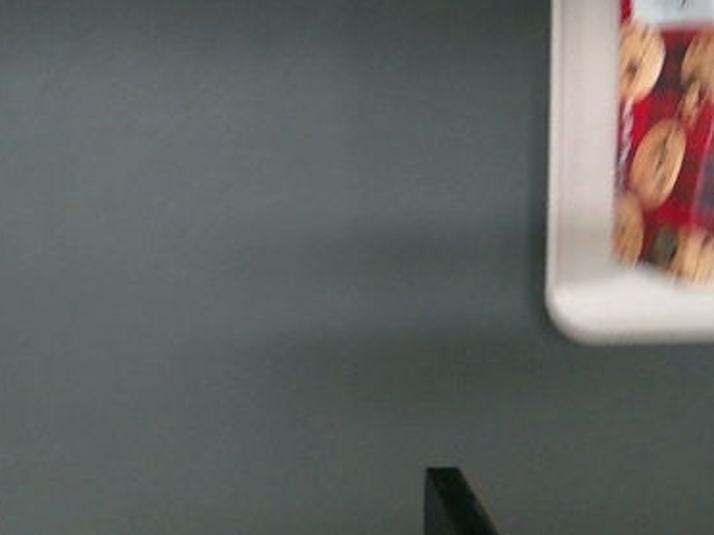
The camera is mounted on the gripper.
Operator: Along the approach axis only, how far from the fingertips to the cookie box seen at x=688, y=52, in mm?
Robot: Approximately 276 mm
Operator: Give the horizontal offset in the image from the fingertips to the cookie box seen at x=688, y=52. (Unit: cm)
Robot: Right: 25.8 cm
